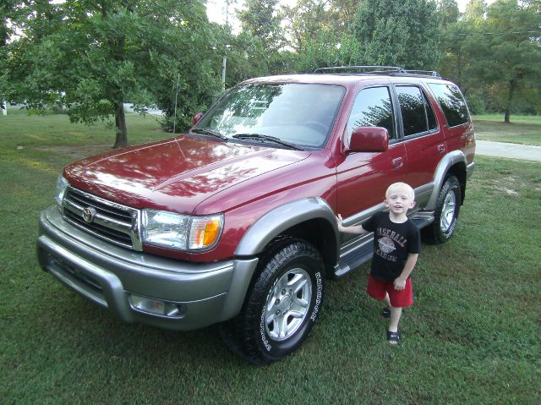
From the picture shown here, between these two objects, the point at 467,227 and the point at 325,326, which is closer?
the point at 325,326

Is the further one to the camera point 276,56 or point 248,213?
point 276,56

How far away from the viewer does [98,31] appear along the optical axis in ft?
24.5

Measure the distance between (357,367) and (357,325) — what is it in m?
0.50

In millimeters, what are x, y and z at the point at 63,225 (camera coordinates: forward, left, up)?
(2855, 1368, -151)

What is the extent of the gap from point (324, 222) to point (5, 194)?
5.33m

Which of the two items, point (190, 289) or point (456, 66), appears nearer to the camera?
point (190, 289)

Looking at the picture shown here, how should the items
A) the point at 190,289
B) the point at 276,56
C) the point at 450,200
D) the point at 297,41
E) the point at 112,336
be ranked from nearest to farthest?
the point at 190,289
the point at 112,336
the point at 450,200
the point at 276,56
the point at 297,41

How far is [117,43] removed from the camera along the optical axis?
8.41 meters

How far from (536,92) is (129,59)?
28170mm

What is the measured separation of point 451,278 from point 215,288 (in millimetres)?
2720

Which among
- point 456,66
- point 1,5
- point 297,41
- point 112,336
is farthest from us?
point 297,41

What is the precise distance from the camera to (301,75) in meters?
4.00

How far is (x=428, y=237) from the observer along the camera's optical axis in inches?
193

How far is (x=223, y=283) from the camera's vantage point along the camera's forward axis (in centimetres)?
233

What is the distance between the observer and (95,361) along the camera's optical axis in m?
2.73

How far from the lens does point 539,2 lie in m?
28.5

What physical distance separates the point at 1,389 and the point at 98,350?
562 mm

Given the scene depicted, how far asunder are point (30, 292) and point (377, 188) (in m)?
2.94

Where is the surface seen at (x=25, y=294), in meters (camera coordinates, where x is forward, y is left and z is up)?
(3.47, 1.97, -0.74)

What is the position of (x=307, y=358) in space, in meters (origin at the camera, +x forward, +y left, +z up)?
(2.85, -0.24, -1.03)

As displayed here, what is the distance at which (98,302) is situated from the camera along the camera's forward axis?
251 cm

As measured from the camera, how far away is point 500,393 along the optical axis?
257 centimetres
